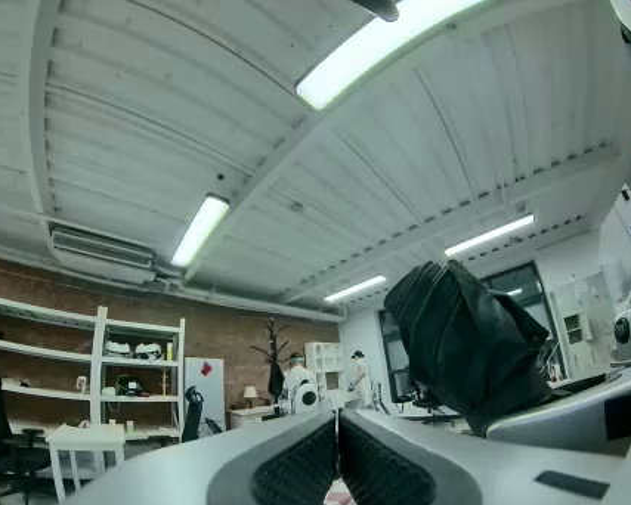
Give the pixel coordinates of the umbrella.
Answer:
[464, 338]

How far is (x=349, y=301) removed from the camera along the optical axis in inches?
216.26

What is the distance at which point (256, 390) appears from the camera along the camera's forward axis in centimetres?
337.7

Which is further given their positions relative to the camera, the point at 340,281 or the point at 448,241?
the point at 340,281

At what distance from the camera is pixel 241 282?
13.153 ft

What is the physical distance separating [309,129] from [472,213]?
7.072 feet

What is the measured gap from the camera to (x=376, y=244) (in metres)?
3.203

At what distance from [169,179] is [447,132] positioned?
8.150 feet

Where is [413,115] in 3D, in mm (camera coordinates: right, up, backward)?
(731, 1108, -1590)

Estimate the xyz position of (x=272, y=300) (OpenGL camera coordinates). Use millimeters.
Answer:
(-912, -990, -4591)

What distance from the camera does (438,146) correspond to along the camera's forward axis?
182.3cm

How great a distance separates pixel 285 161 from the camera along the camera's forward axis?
1670mm

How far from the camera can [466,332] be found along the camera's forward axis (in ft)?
0.361

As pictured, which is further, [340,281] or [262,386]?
[340,281]

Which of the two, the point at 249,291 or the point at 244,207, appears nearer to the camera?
the point at 244,207

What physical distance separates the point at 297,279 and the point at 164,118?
10.247 ft

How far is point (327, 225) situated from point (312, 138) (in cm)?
135.3

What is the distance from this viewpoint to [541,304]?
299.0 cm
